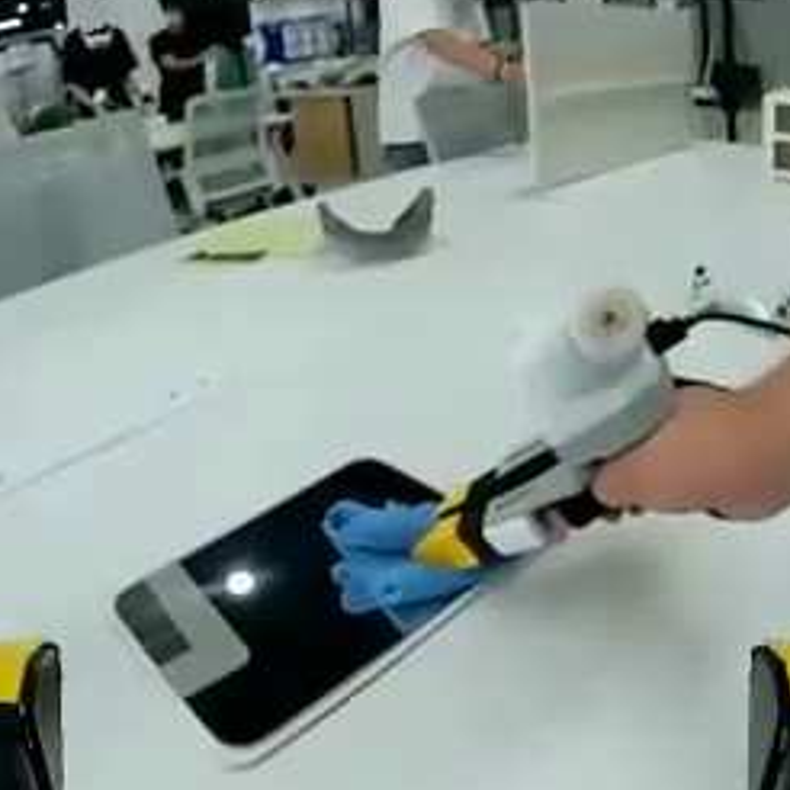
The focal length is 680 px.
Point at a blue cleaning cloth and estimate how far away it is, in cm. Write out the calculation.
Position in the image: (383, 576)
Edges: (340, 592), (429, 528)
Apparent span = √((429 − 340)² + (592 − 528)²) = 110 px
Actual span ≈ 6.9 cm
Depth = focal length × actual span ÷ apparent span = 680 × 6.9 ÷ 110 = 42.7 cm
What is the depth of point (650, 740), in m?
0.288
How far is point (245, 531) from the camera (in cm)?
46.4
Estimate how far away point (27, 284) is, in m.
1.102
